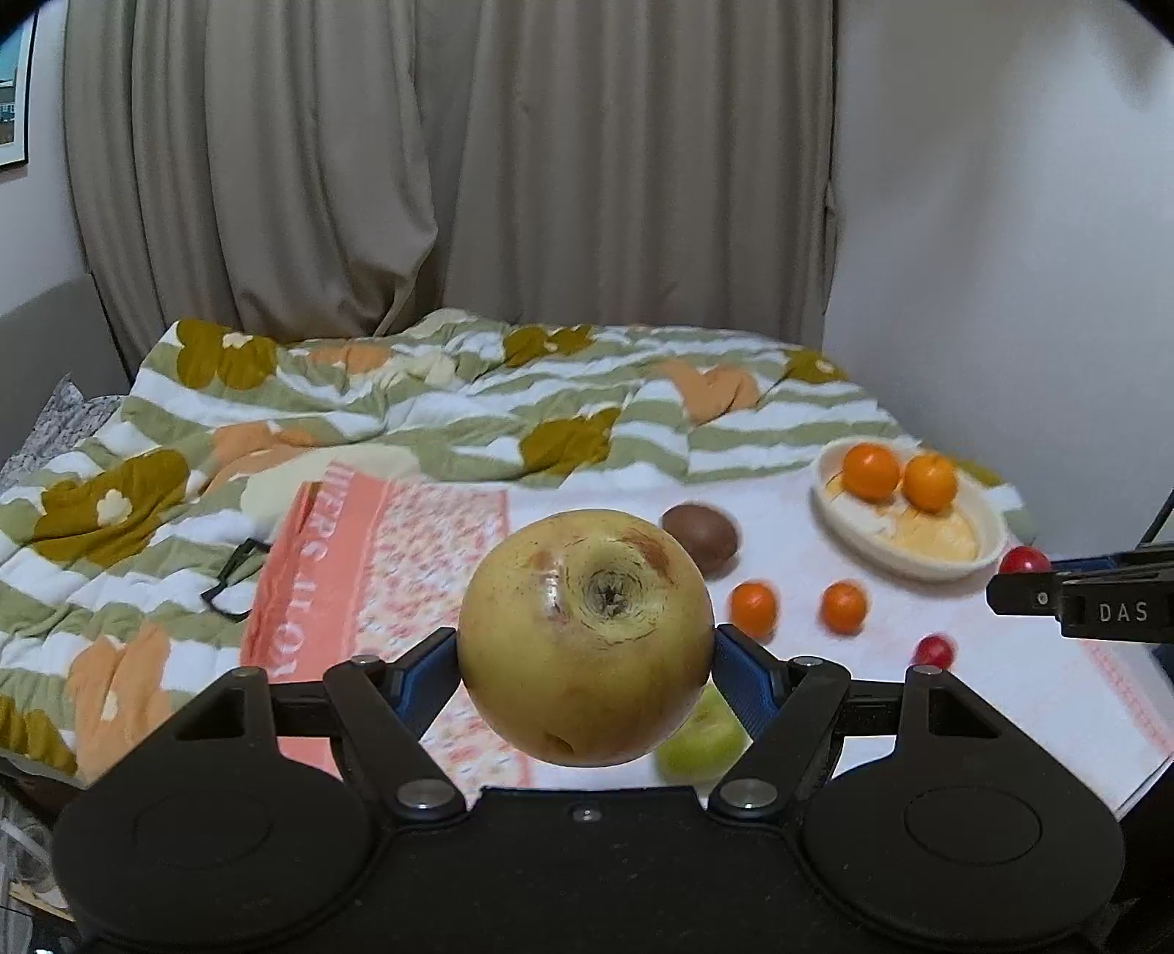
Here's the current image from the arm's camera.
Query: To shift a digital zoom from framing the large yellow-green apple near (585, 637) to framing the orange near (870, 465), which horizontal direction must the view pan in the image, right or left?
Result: right
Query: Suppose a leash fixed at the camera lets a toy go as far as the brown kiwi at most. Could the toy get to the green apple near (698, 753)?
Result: yes
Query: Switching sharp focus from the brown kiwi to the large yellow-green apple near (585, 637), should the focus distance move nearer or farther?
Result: nearer
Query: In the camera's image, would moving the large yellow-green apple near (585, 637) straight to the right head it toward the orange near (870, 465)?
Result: yes
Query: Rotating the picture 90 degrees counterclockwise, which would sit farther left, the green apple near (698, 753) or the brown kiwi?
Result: the brown kiwi
